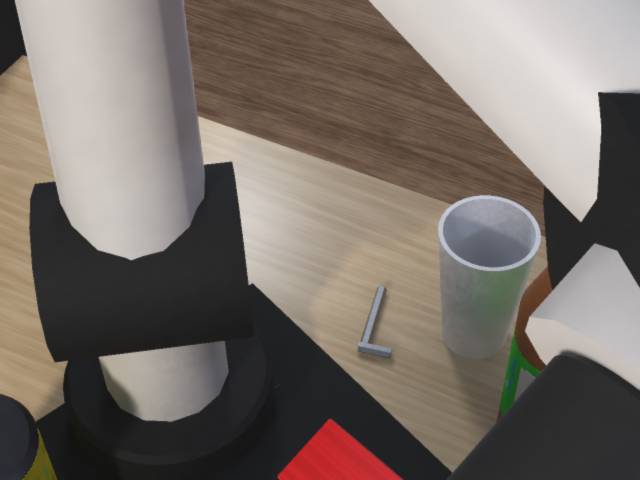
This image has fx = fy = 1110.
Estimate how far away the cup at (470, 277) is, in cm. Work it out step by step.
Physical size ≈ 5.6 cm
Edge pixels: (440, 277), (527, 277)
Apparent size = 527 − 440 = 87 px
Depth = focal length × physical size / apparent size = 1110 × 5.6 / 87 = 71.4 cm
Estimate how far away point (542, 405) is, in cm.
30.9
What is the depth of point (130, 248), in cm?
58.8
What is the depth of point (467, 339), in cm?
75.3
